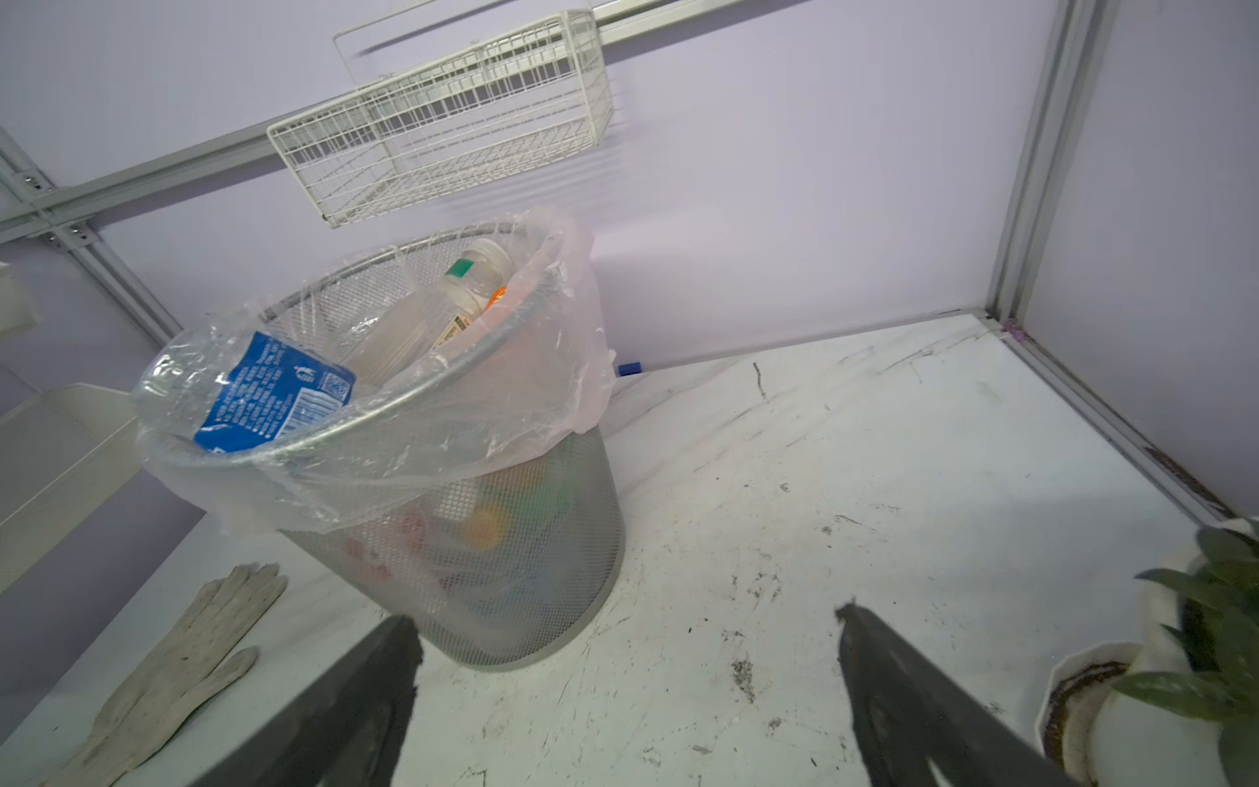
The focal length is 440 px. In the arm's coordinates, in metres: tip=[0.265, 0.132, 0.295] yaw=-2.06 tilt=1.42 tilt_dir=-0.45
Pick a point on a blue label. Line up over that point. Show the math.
Blue label: at (273, 395)
Going straight down, the gripper lands: below the image
Error right in the image ≈ -0.198 m
Error up in the image ≈ 0.151 m
Image right, in the arm's axes = (cos(yaw), sin(yaw)) = (cos(-2.06), sin(-2.06)) = (-0.470, -0.883)
Image up, in the arm's axes = (-sin(yaw), cos(yaw)) = (0.883, -0.470)
Move = error right · image right + error up · image up = -0.198 · (-0.470, -0.883) + 0.151 · (0.883, -0.470) = (0.226, 0.104) m
New position = tip + move = (0.265, 0.132) + (0.226, 0.104) = (0.491, 0.236) m
Distance to move = √(0.226² + 0.104²) = 0.249 m
Lined up before moving (within 0.02 m)? 0.249 ≥ 0.02, so no
